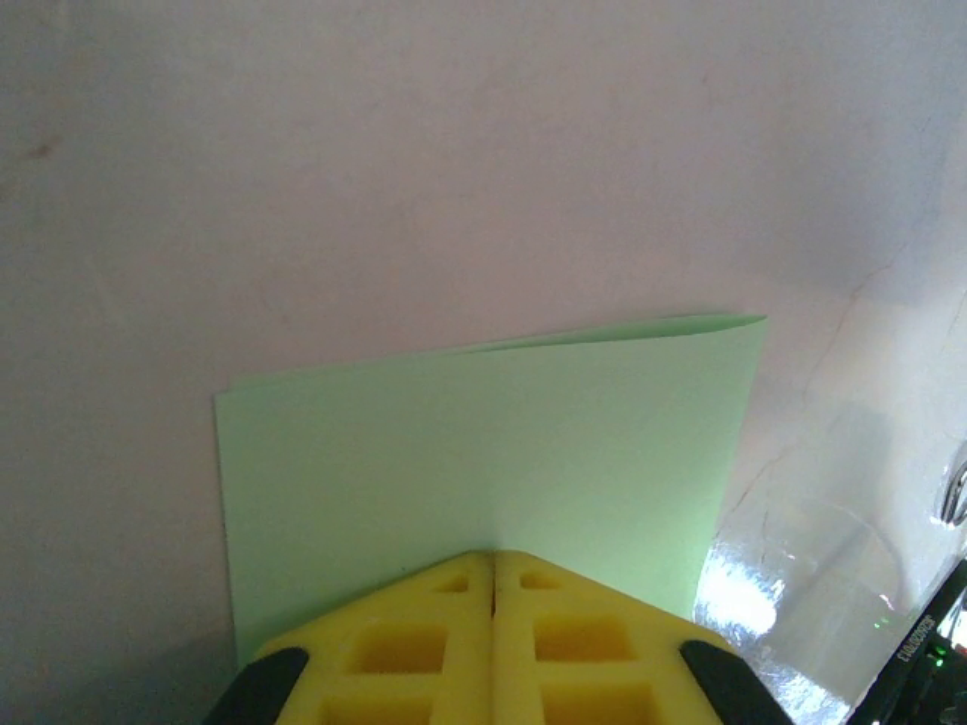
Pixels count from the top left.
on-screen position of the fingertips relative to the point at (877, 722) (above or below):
above
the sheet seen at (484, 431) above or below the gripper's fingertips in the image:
above
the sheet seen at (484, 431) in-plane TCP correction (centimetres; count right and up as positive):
(-0.2, 2.7)
